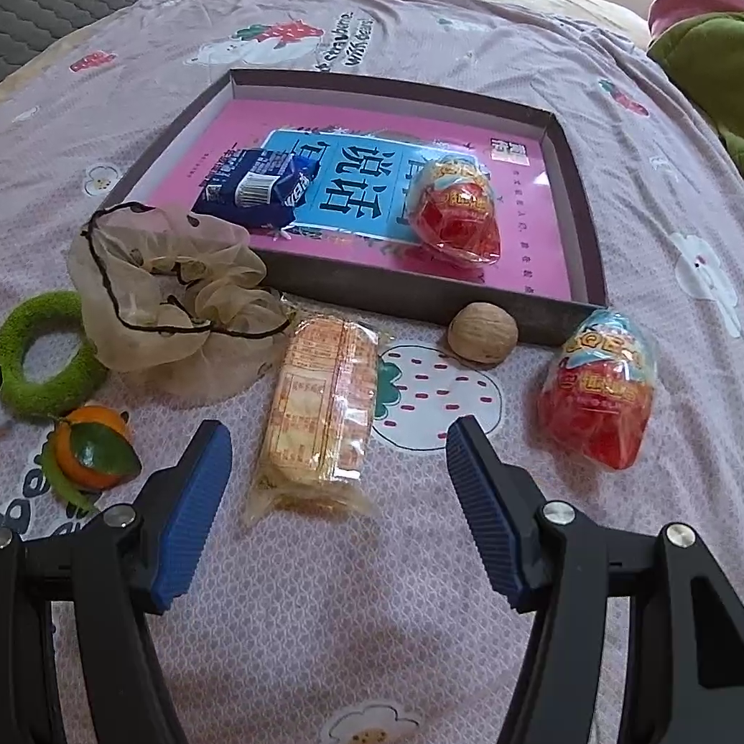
Which is nearer to bumping into the top border of the picture: the tangerine at [91, 454] or the walnut? the walnut
If this image were displayed normally, would the tangerine at [91, 454] show up on the right or left half? left
Which side of the walnut, right or left in the image, would need padding to protect it from a sideways knock against the cracker pack at [320, 414]? left
If a scanner read the photo column by column starting from the left, which would it reach first: the walnut or the blue snack pack at [253, 189]? the blue snack pack
If this photo were flipped top-to-bottom, would the red egg-shaped candy pack at [457, 212] appear to the left or right of the blue snack pack at [253, 189]? right
Suppose the camera were aimed squarely at the cracker pack at [320, 414]. Which way, right or left, should it pan to center the tangerine at [91, 454]? left
